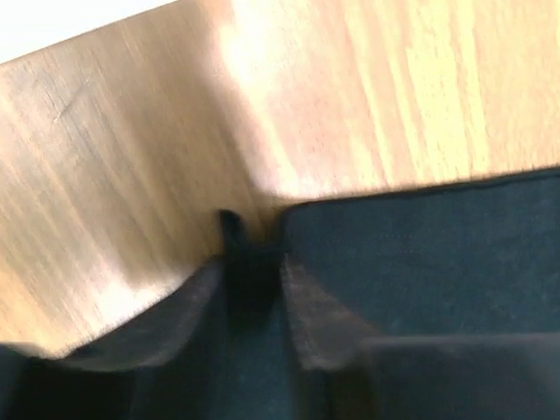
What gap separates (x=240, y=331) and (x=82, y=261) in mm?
54

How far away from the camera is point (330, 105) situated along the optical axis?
0.140 m

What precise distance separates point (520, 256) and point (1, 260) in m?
0.176

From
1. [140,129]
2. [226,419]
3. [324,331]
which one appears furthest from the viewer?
[226,419]

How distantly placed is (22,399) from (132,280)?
0.116 metres

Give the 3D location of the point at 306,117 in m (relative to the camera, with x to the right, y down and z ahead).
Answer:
(0.008, -0.028, 0.140)

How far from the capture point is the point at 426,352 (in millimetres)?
34

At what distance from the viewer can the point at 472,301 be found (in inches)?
6.76

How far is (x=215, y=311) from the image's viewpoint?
114 millimetres

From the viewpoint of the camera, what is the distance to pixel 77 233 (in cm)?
13.6

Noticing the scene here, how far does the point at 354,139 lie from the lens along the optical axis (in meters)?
0.146

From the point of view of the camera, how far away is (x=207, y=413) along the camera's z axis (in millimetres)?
101

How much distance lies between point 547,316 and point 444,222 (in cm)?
6.8

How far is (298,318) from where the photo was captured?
9.0cm

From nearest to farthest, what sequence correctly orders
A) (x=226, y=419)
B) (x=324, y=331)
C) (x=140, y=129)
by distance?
(x=324, y=331) → (x=140, y=129) → (x=226, y=419)

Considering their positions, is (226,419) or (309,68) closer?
(309,68)

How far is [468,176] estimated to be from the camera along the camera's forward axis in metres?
0.160

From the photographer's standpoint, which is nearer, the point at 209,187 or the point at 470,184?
the point at 209,187

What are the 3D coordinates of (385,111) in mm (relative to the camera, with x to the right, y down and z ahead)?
(33, -31, 145)

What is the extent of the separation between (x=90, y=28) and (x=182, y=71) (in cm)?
2.6

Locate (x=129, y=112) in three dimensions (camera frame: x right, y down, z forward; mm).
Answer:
(-42, -27, 128)

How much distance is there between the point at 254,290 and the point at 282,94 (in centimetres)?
6.1

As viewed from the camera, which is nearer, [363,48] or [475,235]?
[363,48]
